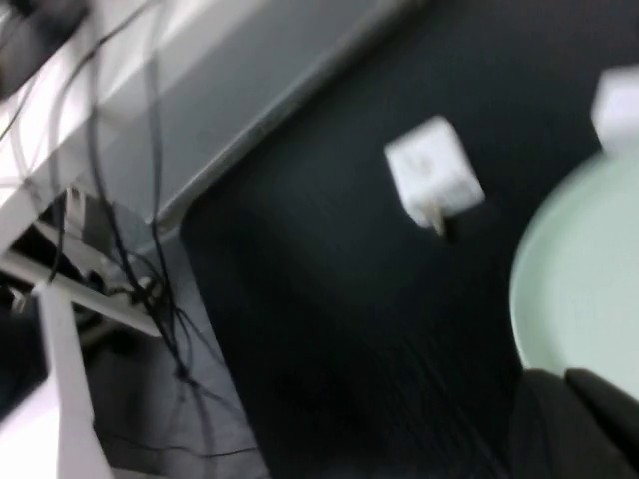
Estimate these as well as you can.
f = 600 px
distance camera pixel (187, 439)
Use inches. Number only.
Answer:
48.1
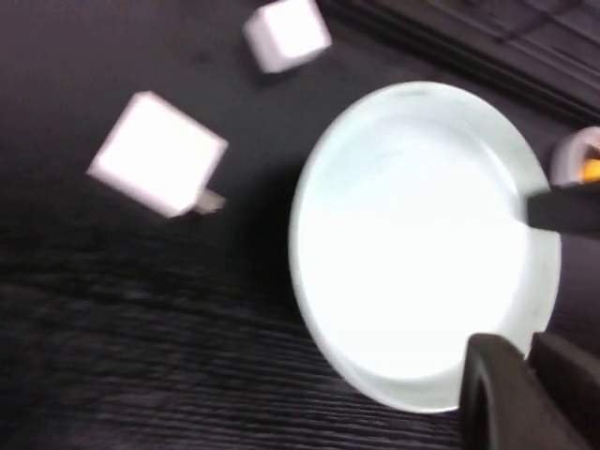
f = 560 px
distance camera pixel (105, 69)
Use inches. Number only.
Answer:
13.3
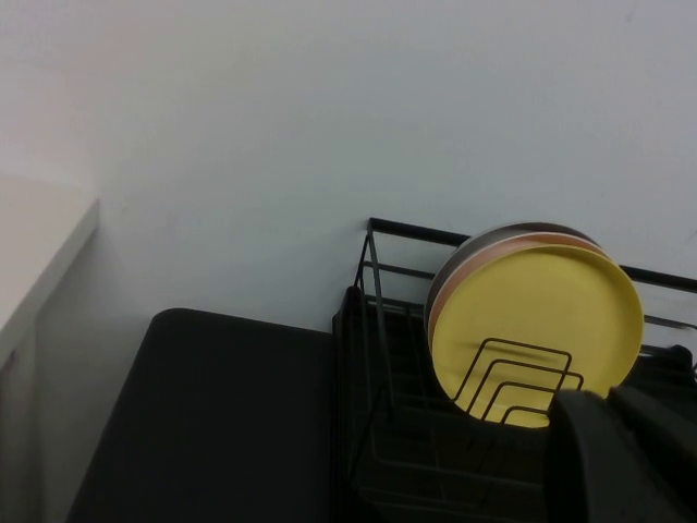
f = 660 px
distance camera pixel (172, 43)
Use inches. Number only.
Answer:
24.2
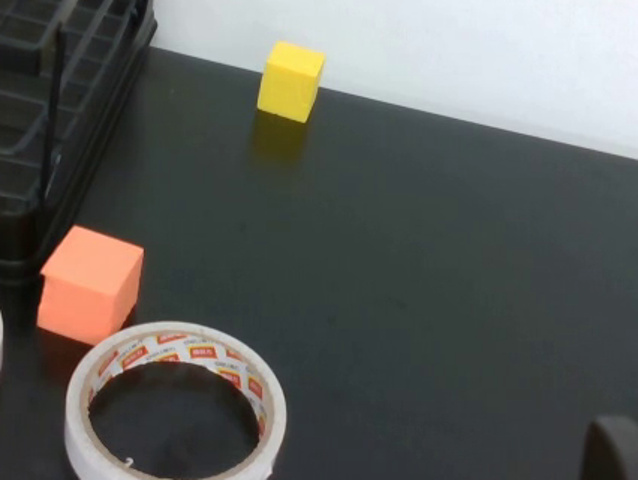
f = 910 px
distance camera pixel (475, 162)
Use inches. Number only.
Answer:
25.0
